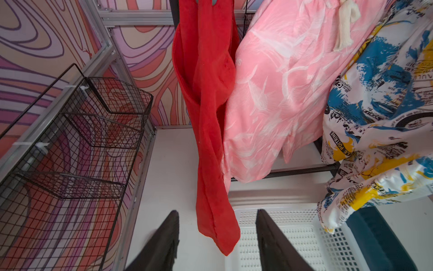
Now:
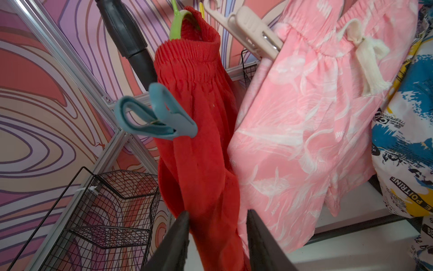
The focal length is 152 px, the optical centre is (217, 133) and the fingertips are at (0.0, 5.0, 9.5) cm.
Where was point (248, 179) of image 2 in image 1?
[248, 77]
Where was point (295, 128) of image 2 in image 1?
[289, 40]
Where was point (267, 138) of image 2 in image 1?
[269, 43]
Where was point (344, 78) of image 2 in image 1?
[326, 27]
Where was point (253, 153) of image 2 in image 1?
[257, 53]
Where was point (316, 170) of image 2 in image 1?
[287, 106]
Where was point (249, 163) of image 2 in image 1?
[251, 62]
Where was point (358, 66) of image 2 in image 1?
[337, 23]
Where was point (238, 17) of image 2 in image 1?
out of view
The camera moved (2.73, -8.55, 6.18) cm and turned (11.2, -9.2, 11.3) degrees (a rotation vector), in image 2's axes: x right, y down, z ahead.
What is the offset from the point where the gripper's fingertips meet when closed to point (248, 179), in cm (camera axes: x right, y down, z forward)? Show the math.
Match in image 1: (248, 77)
Lens distortion: small, but non-square pixels can throw off triangulation
Depth by eye ≈ 14.7 cm
Right of the camera ≈ 3.1 cm
Down from the camera ≈ 4.2 cm
Offset = (right, down, depth) − fingertips = (3.1, 4.2, 14.7) − (0.0, 5.0, 9.5) = (3.1, -0.8, 5.2) cm
If I closed now, would that point be between the fingertips? no
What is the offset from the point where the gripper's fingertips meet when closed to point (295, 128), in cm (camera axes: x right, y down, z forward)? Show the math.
Match in image 1: (289, 40)
Lens distortion: small, but non-square pixels can throw off triangulation
Depth by eye ≈ 14.9 cm
Right of the camera = (x − centre x) × depth ÷ focal length = (295 − 217) × 14.9 ÷ 152 = 7.6 cm
Down from the camera = (y − centre y) × depth ÷ focal length = (128 − 133) × 14.9 ÷ 152 = -0.5 cm
Offset = (right, down, depth) − fingertips = (7.6, -0.5, 14.9) − (0.0, 5.0, 9.5) = (7.6, -5.5, 5.4) cm
If I closed now, would that point be between the fingertips? no
